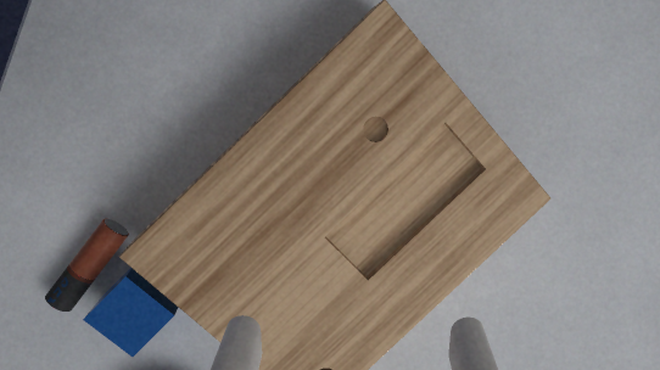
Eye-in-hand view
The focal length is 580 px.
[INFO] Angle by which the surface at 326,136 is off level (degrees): 0°
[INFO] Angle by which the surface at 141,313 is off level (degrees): 0°
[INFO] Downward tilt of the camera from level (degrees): 79°
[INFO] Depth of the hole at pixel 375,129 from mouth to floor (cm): 0.4 cm
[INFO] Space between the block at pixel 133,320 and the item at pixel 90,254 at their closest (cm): 0.8 cm
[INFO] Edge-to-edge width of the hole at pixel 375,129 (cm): 1.2 cm
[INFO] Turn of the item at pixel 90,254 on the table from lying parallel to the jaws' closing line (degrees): 52°
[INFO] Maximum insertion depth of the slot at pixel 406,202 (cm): 0.6 cm
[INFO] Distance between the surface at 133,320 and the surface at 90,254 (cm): 3.9 cm
